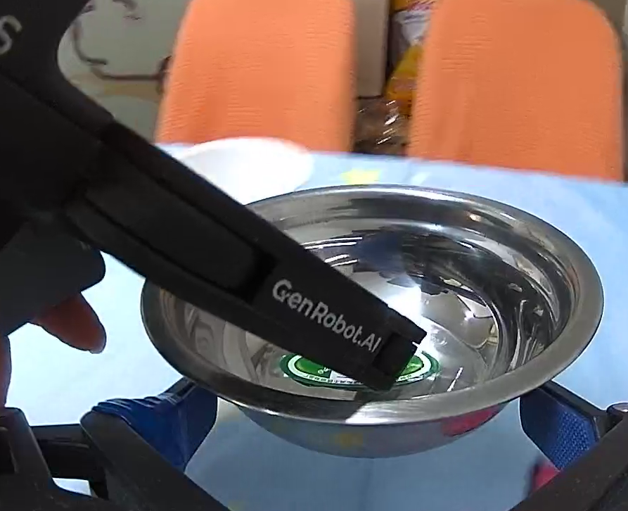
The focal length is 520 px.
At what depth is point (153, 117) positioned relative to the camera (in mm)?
1645

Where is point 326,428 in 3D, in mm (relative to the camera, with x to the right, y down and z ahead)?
(2, 33, 96)

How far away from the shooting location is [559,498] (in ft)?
0.19

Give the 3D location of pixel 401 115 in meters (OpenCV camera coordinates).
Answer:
(0.193, -0.315, 1.144)

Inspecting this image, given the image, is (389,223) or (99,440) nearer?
(99,440)

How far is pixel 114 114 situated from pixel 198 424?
175.9cm

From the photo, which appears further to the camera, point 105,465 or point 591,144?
point 591,144

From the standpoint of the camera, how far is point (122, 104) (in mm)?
1643

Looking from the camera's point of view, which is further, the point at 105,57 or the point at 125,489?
the point at 105,57

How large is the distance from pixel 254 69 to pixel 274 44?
0.192 feet

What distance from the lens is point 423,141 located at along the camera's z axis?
877 mm

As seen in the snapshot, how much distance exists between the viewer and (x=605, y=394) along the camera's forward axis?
235 millimetres

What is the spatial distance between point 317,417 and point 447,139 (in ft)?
2.76

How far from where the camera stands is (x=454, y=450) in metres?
0.22

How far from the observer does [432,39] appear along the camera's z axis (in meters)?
0.84

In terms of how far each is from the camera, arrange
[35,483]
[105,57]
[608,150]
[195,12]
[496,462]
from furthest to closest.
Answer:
[105,57] > [195,12] > [608,150] > [496,462] > [35,483]

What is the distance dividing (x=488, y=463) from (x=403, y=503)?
4.4 centimetres

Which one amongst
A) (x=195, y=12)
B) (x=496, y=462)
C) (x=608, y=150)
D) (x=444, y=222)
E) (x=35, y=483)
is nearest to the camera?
(x=35, y=483)

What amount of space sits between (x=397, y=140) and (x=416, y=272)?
0.99 meters

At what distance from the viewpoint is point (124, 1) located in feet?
4.72

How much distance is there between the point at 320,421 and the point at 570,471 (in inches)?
1.82

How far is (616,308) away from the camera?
0.29m

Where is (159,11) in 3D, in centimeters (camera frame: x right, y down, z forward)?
(-48.7, -73.6, 143.8)
